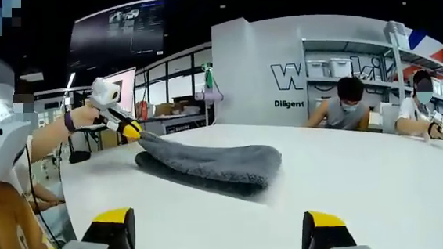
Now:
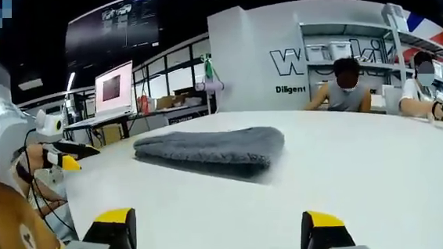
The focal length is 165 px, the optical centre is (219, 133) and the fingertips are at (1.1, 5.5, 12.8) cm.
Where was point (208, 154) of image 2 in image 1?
[208, 171]
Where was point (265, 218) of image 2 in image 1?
[263, 235]
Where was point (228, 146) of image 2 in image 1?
[227, 164]
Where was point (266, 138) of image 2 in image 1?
[264, 156]
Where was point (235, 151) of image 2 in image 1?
[234, 170]
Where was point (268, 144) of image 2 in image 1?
[266, 163]
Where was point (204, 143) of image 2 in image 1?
[203, 158]
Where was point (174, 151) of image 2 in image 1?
[173, 163]
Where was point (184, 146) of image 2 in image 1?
[183, 159]
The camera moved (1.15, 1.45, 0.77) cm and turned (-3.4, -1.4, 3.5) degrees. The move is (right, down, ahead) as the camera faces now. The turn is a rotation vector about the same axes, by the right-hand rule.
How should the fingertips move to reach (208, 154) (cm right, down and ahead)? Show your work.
Same point in image 1: (208, 171)
Lens distortion: small
Corrected for the turn = (208, 171) rotated by (3.4, 1.4, -3.5) degrees = (214, 161)
Parallax in y = 161 - 154 = 7 px, too small to triangulate
Depth by eye ≈ 30.6 cm
Right of the camera = (x - centre x) × depth / focal length = (208 - 219) × 30.6 / 165 = -2.0 cm
Down from the camera = (y - centre y) × depth / focal length = (154 - 133) × 30.6 / 165 = 3.9 cm
From the fingertips = (right, down, depth) - fingertips = (-2.0, 3.9, 30.6) - (1.1, 5.5, 12.8) = (-3.1, -1.6, 17.8) cm
Between the fingers? no
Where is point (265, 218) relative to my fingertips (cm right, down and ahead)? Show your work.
Same point in image 1: (263, 235)
Lens distortion: too large to triangulate
Depth by eye ≈ 17.5 cm
Right of the camera ≈ 5.6 cm
Down from the camera ≈ 10.3 cm
From the fingertips = (right, down, depth) - fingertips = (5.6, 10.3, 17.5) - (1.1, 5.5, 12.8) = (4.5, 4.8, 4.7) cm
Between the fingers? no
